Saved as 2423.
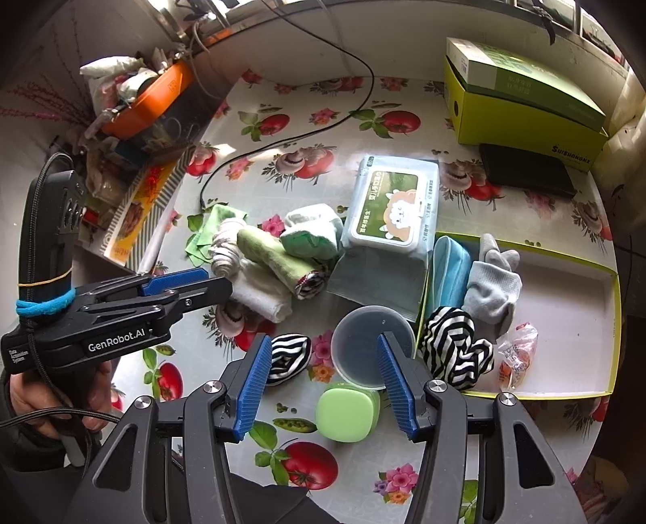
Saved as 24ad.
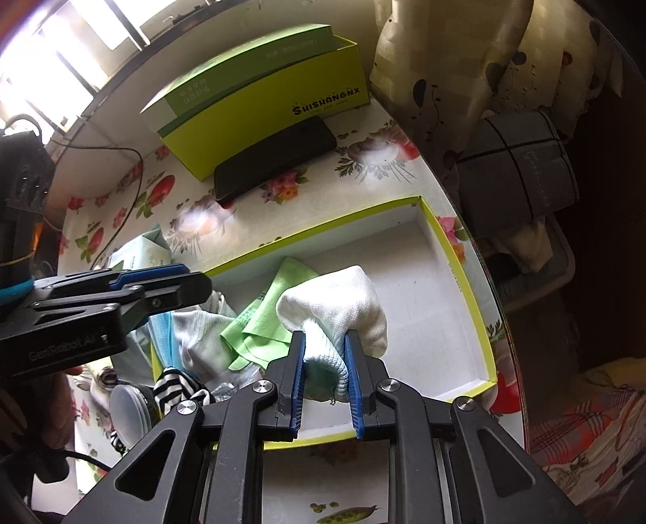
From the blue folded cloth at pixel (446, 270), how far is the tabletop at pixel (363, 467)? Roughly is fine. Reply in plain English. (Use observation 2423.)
The blue folded cloth at pixel (446, 270) and the tabletop at pixel (363, 467) are 9 inches apart.

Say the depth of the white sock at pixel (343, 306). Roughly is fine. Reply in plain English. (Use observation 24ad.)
Seen from the camera, the white sock at pixel (343, 306) lies at a depth of 5 inches.

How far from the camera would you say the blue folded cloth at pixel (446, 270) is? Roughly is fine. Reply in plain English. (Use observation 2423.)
The depth of the blue folded cloth at pixel (446, 270) is 8 inches.

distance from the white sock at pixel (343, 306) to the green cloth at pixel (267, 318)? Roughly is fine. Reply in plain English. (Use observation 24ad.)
The vector from the white sock at pixel (343, 306) to the green cloth at pixel (267, 318) has a length of 4 inches.

